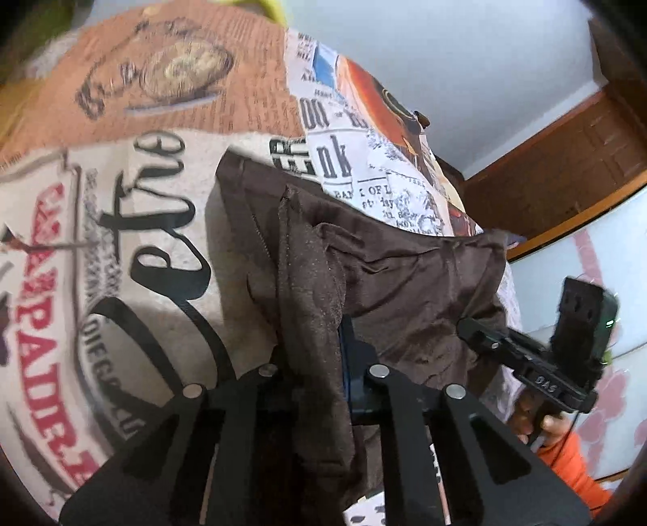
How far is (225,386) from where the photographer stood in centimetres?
7.2

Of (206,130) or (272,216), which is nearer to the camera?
(272,216)

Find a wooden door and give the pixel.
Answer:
(566,162)

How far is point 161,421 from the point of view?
0.049 m

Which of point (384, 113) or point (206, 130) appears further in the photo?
point (384, 113)

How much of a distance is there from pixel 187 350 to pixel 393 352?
0.114 meters

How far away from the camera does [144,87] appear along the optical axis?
18.4 centimetres

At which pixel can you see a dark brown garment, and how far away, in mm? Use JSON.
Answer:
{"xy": [384, 283], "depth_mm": 148}

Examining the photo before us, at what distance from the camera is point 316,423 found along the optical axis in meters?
0.068

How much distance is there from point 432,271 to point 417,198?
0.108 m

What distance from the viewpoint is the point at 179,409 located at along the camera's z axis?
0.056 meters

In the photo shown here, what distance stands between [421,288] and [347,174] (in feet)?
0.452

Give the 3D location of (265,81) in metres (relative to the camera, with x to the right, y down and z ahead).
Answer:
(-0.078, -0.239, 0.261)

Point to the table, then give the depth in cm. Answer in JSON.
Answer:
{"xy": [121, 251], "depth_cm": 12.3}

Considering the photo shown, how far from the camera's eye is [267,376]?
0.259 ft

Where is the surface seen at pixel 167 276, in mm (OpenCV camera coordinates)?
(-87, 8, 118)

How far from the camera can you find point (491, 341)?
156 mm

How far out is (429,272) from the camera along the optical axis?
0.537 ft

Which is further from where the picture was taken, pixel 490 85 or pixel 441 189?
pixel 490 85

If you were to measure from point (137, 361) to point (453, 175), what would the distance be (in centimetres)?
247.0
